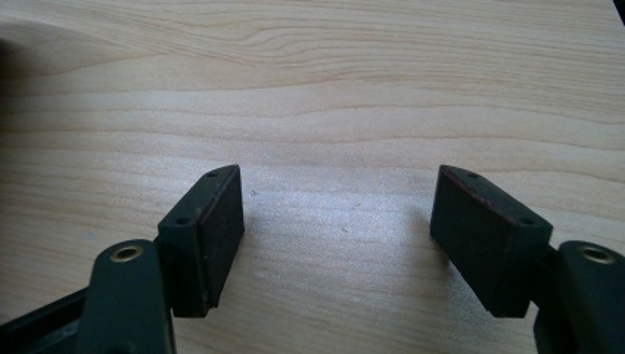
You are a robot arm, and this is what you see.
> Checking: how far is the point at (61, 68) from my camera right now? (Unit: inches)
5.6 inches
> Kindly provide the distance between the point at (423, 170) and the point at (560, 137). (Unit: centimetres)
5.9 centimetres
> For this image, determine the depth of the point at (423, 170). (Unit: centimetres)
11.9 centimetres
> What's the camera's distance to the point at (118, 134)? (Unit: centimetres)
12.6 centimetres
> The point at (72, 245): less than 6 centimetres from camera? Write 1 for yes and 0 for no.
0
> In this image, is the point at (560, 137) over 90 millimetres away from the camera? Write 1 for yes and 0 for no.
1
